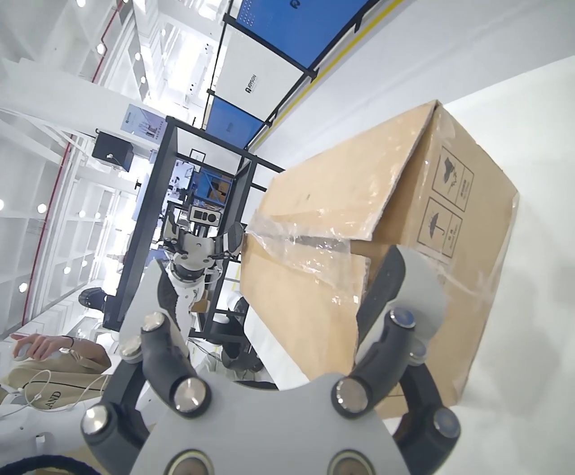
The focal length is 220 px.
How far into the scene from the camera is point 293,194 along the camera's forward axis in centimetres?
30.7

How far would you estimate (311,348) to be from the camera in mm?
195

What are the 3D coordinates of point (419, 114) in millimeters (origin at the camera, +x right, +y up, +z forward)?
(105, 90, 154)

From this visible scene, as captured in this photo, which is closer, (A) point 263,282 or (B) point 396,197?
(B) point 396,197

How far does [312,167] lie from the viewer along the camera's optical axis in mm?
282

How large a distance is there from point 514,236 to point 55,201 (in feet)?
18.878

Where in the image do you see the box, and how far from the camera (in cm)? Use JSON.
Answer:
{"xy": [341, 180], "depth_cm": 21.1}

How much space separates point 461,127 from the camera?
0.506ft

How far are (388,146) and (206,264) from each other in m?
0.347

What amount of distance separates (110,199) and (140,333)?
590.9 cm

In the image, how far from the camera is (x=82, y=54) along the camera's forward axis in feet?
10.471

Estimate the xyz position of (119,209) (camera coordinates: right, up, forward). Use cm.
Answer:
(-354.8, 55.6, 469.6)

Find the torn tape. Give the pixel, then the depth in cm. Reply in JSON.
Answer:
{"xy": [310, 252], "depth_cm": 22.5}

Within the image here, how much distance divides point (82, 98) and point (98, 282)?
381.5 centimetres

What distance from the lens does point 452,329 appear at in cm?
18.0

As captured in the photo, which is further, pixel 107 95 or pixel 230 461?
pixel 107 95

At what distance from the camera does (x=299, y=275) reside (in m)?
0.237

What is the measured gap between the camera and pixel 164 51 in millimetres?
4392

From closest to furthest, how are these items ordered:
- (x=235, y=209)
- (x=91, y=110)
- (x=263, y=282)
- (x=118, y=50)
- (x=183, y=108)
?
1. (x=263, y=282)
2. (x=235, y=209)
3. (x=91, y=110)
4. (x=118, y=50)
5. (x=183, y=108)
